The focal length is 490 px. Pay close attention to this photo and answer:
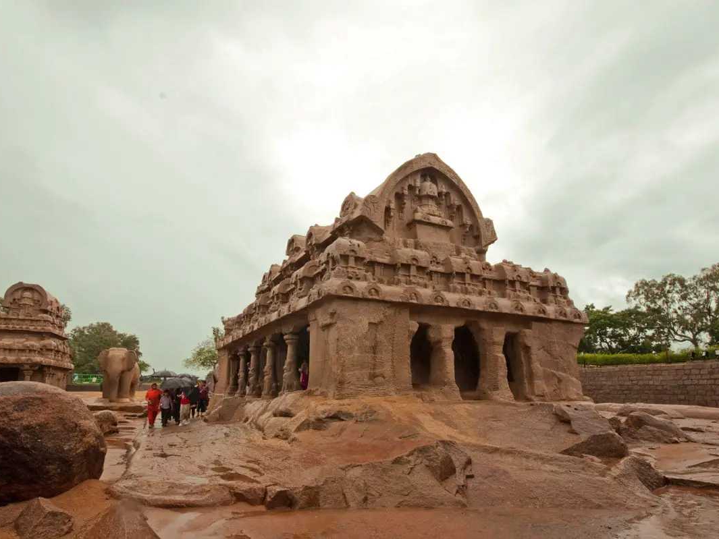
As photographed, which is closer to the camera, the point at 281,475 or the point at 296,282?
the point at 281,475

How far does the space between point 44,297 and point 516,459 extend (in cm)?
2932

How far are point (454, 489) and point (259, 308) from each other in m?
10.4

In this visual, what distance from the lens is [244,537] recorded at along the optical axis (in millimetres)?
4147

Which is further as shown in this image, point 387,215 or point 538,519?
point 387,215

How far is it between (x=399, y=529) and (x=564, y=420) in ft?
16.9

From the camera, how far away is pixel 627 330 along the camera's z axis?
4662cm

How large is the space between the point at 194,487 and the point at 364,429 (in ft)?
10.7

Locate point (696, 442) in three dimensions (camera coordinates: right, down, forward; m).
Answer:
(6.26, 3.21, 9.25)

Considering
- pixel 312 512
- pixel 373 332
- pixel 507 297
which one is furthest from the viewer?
pixel 507 297

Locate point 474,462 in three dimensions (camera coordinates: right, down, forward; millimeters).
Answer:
(1445, 2420, 6199)

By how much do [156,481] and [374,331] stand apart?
217 inches

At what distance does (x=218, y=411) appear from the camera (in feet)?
44.7

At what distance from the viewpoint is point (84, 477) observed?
529 cm

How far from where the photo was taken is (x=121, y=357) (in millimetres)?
22886

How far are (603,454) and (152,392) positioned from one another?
11.0m

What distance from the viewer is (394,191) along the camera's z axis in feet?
41.5

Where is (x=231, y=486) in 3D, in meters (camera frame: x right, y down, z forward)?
(-1.39, 2.36, 5.36)

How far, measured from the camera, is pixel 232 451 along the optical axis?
7930mm

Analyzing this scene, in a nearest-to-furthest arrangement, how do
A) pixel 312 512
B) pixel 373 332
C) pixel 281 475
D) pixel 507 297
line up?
pixel 312 512
pixel 281 475
pixel 373 332
pixel 507 297

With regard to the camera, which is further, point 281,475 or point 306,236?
point 306,236

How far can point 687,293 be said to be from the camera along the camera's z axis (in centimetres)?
4590

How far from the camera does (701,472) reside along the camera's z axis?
6891mm
